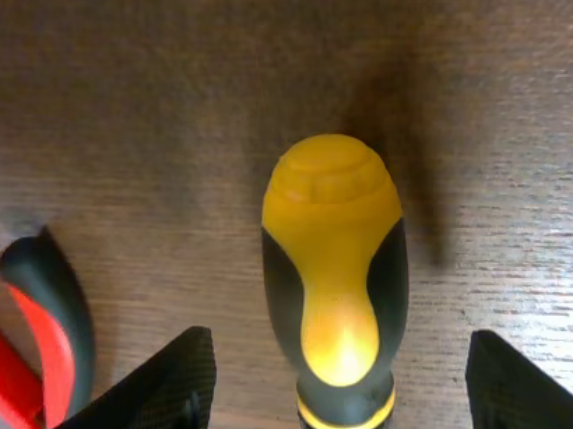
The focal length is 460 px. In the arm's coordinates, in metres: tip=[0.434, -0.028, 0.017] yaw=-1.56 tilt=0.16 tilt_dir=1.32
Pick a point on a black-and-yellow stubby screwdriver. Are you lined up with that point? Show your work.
Black-and-yellow stubby screwdriver: pixel (336, 268)
Going straight down, the gripper lands at: (338, 352)
Offset right in the picture ≈ 0.000 m
Offset up in the picture ≈ 0.025 m
Picture right, in the arm's axes = (cos(yaw), sin(yaw)) = (cos(-1.56), sin(-1.56)) = (0.011, -1.000)
Picture up, in the arm's axes = (-sin(yaw), cos(yaw)) = (1.000, 0.011)
Move = offset right × picture right + offset up × picture up = 0.000 × (0.011, -1.000) + 0.025 × (1.000, 0.011) = (0.025, 0.000) m
New position = tip + move = (0.434, -0.028) + (0.025, 0.000) = (0.459, -0.028) m
Distance to move = √(0.025² + 0.000²) = 0.025 m
Lined up (within 0.02 m)? 0.025 ≥ 0.02, so no
